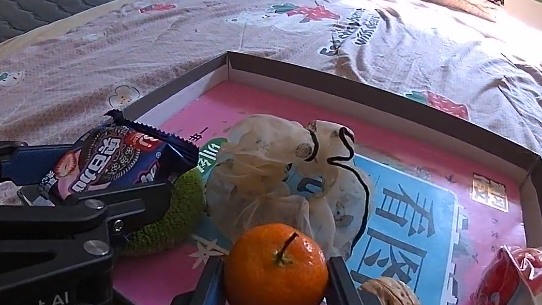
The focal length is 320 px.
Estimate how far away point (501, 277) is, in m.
0.107
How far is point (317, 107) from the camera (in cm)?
26.4
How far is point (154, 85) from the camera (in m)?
0.279
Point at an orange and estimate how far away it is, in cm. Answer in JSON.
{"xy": [275, 276], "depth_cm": 10.1}
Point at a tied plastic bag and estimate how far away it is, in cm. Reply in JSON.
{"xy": [290, 174], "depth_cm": 15.4}
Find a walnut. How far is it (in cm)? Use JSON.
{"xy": [399, 300], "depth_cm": 11.2}
